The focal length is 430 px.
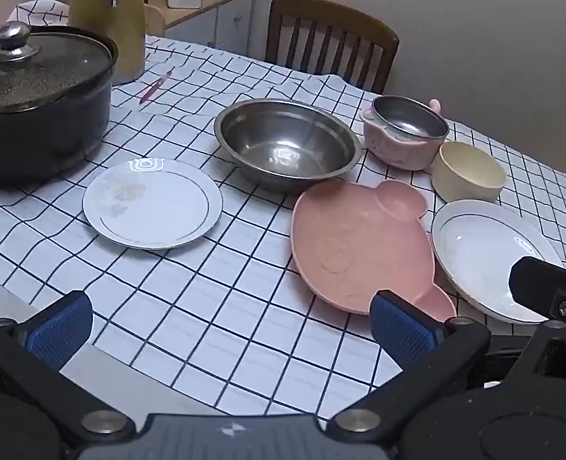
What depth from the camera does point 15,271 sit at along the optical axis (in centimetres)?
36.0

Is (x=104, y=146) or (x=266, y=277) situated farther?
(x=104, y=146)

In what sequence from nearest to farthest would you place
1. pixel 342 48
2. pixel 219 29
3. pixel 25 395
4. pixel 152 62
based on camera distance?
pixel 25 395, pixel 152 62, pixel 219 29, pixel 342 48

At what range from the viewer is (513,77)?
4.087 ft

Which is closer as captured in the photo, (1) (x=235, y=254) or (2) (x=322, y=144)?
(1) (x=235, y=254)

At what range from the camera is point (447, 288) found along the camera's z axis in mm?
462

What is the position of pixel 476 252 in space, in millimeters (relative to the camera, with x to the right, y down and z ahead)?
(248, 32, 517)

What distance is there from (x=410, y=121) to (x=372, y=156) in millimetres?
92

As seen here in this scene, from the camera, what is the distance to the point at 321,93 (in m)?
0.780

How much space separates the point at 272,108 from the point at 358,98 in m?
0.262

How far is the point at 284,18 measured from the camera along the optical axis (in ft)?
4.338

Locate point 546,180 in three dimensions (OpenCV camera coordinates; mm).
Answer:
(505, -82, 712)

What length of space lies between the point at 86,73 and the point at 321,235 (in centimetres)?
32.4

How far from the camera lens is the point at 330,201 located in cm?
51.0

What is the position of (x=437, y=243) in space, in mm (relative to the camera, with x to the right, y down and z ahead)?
(180, 17, 483)

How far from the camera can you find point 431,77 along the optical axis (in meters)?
1.338

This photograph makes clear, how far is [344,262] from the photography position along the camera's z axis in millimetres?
459

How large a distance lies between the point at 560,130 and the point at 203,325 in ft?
4.830

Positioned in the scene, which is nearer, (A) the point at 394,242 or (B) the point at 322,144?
(A) the point at 394,242

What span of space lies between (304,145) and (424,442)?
569mm

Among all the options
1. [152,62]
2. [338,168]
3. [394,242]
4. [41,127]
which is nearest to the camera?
[41,127]

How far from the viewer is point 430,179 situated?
2.043 ft

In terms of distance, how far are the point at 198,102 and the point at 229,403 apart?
1.649ft
